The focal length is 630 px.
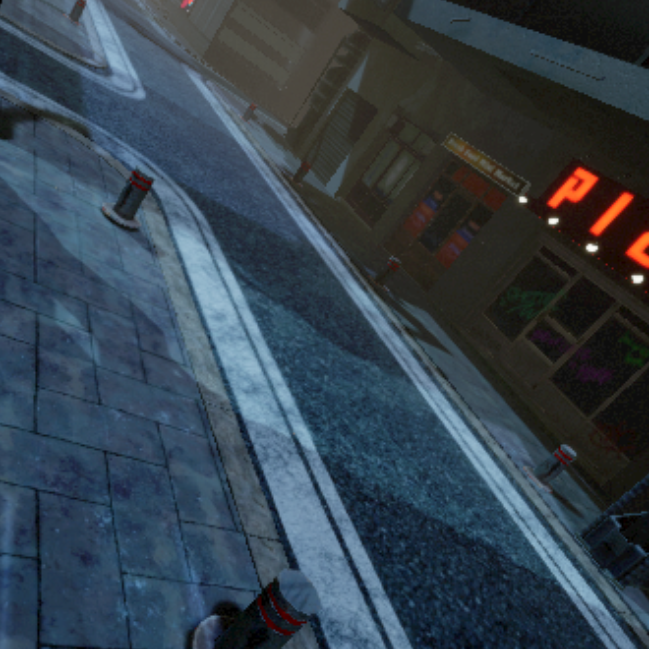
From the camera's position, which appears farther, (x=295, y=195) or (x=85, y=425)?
(x=295, y=195)

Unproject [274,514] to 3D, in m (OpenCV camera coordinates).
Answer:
(-0.35, 1.30, 4.20)

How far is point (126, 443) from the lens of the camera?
3753mm

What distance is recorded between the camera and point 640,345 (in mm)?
10504

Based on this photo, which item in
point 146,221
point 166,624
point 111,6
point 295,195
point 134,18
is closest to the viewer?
point 166,624

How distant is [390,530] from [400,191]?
11888 millimetres

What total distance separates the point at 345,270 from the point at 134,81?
21.8 feet

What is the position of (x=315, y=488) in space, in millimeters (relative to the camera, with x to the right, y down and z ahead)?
(-86, 1261, 4754)

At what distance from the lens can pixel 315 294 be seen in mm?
9097

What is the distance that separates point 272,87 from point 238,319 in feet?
83.5

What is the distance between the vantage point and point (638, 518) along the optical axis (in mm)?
7512

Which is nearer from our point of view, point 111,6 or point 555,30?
point 555,30

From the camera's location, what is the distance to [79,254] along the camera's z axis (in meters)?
5.41

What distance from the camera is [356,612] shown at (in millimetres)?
3868

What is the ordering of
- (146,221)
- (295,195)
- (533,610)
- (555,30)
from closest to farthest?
(533,610)
(146,221)
(555,30)
(295,195)

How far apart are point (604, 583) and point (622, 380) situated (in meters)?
4.35

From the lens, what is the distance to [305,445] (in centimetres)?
521

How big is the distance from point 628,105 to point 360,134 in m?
10.7

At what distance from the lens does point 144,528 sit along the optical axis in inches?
129

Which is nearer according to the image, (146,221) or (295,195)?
(146,221)

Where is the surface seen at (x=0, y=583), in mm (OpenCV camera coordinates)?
(-1378, 1100, 2485)

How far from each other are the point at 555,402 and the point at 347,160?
966cm

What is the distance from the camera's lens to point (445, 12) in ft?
38.3
